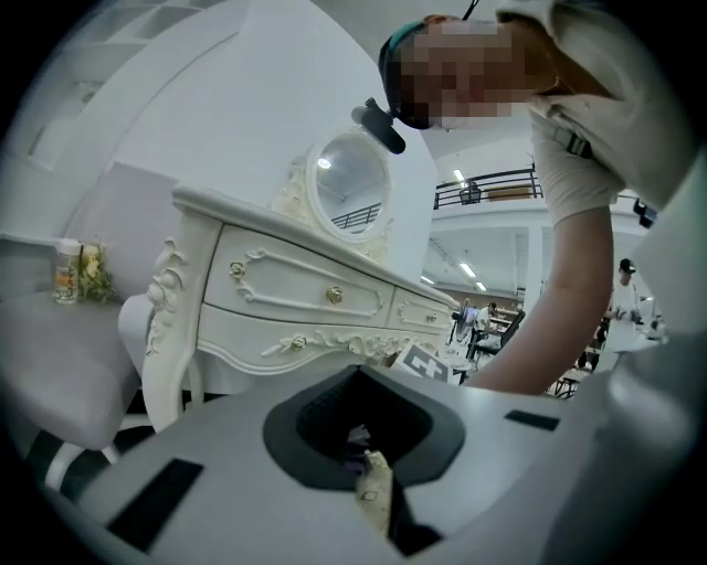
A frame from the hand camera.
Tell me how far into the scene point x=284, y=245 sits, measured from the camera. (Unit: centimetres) 23.5
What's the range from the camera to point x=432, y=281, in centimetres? 590.1
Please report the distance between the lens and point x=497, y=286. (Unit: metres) 5.115
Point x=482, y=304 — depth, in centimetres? 533.8
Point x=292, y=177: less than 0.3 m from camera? no
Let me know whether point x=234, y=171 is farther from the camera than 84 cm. no
